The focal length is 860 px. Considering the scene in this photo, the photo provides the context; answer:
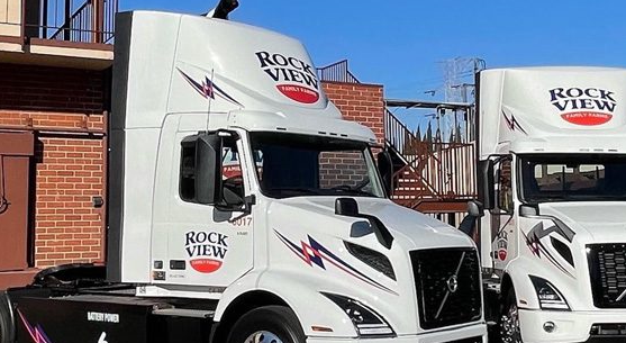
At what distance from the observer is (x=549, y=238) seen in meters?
9.44

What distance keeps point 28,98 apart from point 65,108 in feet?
1.70

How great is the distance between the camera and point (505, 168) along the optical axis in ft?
34.1

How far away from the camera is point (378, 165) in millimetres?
8749

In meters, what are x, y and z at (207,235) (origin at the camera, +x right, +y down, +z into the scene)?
(-0.97, 0.59, 7.94)

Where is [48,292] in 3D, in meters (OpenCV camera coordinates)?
(-2.84, 1.31, 9.40)

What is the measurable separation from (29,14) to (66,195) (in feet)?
9.83

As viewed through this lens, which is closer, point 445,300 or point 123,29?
point 445,300

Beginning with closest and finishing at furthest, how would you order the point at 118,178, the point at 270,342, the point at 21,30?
the point at 270,342, the point at 118,178, the point at 21,30

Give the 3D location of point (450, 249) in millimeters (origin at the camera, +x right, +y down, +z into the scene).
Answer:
(1201, 679, 7512)

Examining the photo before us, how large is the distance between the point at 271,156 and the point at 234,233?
2.54 ft

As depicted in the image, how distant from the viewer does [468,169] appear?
653 inches

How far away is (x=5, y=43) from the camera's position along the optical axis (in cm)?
1149

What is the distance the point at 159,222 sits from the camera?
326 inches

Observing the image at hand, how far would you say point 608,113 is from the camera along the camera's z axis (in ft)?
34.4

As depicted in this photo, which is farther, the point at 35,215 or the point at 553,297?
the point at 35,215

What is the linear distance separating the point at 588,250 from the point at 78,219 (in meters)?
7.23

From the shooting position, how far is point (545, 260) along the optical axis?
31.0 feet

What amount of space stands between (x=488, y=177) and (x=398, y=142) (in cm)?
694

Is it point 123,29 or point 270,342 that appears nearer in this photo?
point 270,342

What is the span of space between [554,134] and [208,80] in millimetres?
4455

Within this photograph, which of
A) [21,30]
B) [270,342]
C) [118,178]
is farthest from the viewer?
[21,30]

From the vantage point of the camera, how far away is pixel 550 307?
29.6 ft
